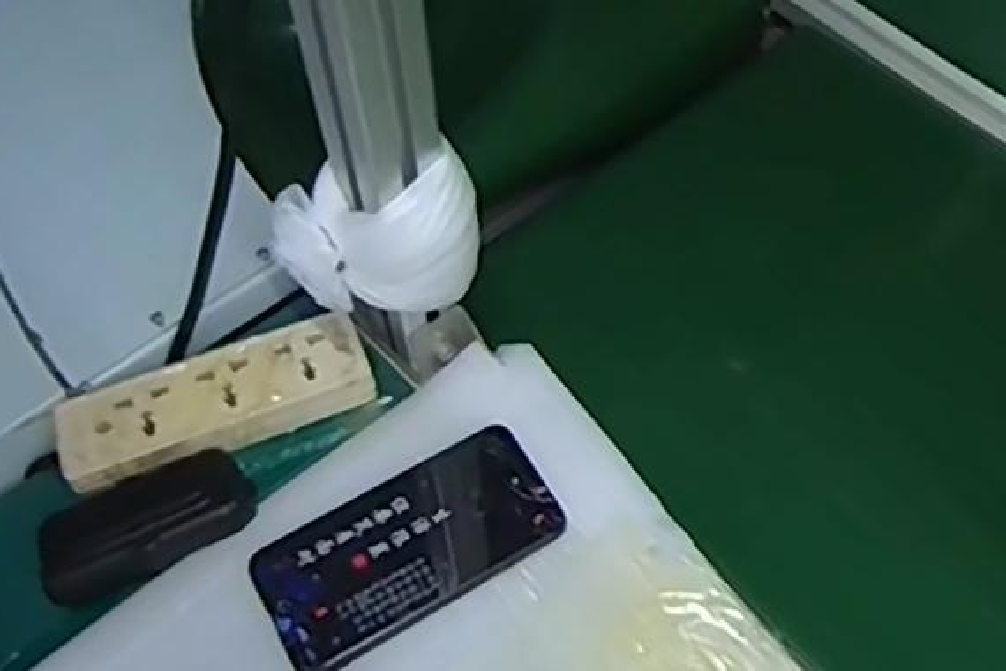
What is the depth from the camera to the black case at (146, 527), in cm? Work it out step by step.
Edges: (39, 578), (253, 483)
True size across the line of sight ~ 12.4 cm
Size in pixels = sqrt((253 - 39)**2 + (578 - 483)**2) = 234 px
Focal length ~ 1030 px
Distance = focal length * true size / size in pixels = 1030 * 12.4 / 234 = 54.6 cm
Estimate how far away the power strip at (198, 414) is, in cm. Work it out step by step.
Edges: (57, 454), (365, 350)
True size across the line of sight ~ 18.4 cm
Size in pixels = sqrt((365 - 57)**2 + (454 - 350)**2) = 325 px
Distance = focal length * true size / size in pixels = 1030 * 18.4 / 325 = 58.3 cm
